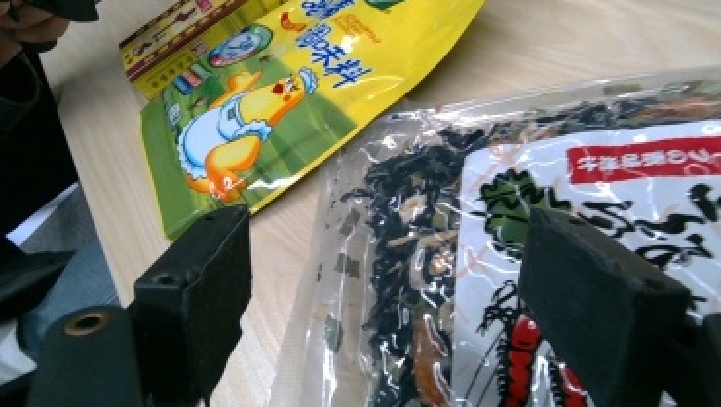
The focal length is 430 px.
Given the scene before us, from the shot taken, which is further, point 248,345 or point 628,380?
point 248,345

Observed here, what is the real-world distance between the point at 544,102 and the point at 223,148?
139 mm

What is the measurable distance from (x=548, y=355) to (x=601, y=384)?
4.5 centimetres

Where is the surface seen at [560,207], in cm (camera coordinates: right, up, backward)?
(6.2, -0.1, -13.4)

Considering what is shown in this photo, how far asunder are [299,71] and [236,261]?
14.5 cm

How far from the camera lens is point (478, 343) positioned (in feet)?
0.40

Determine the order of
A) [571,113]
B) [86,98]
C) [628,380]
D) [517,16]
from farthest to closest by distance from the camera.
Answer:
[86,98], [517,16], [571,113], [628,380]

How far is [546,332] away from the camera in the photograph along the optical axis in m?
0.09

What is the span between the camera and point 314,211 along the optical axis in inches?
7.34

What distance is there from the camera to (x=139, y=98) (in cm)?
30.0

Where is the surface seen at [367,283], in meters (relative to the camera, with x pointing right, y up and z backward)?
(0.002, -0.028, -0.151)

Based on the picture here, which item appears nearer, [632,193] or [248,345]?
[632,193]

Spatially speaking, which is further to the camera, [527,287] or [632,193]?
[632,193]

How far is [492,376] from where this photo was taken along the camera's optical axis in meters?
0.12

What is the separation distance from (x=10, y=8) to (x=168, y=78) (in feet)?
0.35

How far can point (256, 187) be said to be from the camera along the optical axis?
18.9cm

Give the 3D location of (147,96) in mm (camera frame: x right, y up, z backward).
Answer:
(-144, 72, -279)

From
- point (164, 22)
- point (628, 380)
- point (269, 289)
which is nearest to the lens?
point (628, 380)

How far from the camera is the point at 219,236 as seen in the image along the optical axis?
80 mm

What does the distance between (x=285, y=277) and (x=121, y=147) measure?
6.87 inches

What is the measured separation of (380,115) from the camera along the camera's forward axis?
0.618 ft

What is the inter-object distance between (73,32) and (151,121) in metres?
0.29

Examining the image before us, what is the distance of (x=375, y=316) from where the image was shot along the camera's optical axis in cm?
14.3
